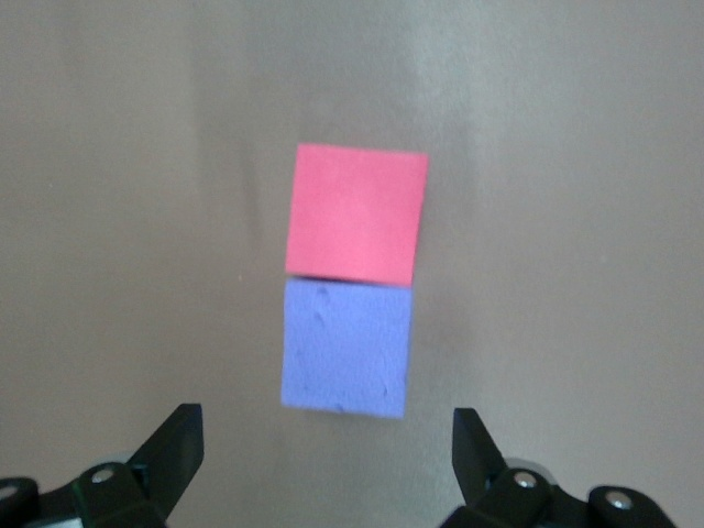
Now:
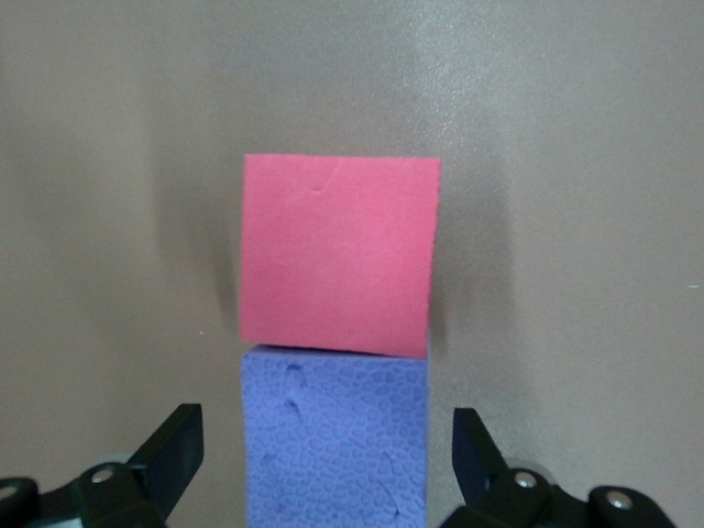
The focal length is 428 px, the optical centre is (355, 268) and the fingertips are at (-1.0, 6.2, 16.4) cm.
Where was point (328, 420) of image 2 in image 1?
[343, 328]
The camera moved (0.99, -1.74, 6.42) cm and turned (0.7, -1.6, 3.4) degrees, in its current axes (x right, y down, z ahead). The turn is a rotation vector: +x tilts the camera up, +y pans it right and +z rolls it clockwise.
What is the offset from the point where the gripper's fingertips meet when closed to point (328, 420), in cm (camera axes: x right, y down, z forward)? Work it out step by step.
Match in image 1: (343, 328)
Lens distortion: small
Corrected for the turn = (343, 328) rotated by (-0.7, 1.6, -3.4) degrees = (359, 334)
Parallax in y = 334 - 420 = -86 px
Pixels from centre = 334 - 268 = 66 px
Depth = (focal length × move down - pixels from centre × move ahead) / parallax = (428 × (-1.74) - 66 × 6.42) / (-86) = (-744.72 - 423.72) / (-86) = -1168.44 / (-86) = 13.6 cm
Right of the camera = (x - centre x) × depth / focal length = (328 - 355) × 13.6 / 428 = -0.9 cm
Down from the camera = (y - centre y) × depth / focal length = (420 - 268) × 13.6 / 428 = 4.8 cm
From the fingertips = (right, down, depth) - fingertips = (-0.9, 4.8, 13.6) - (-1.0, 6.2, 16.4) = (0.1, -1.4, -2.8) cm
Between the fingers? maybe
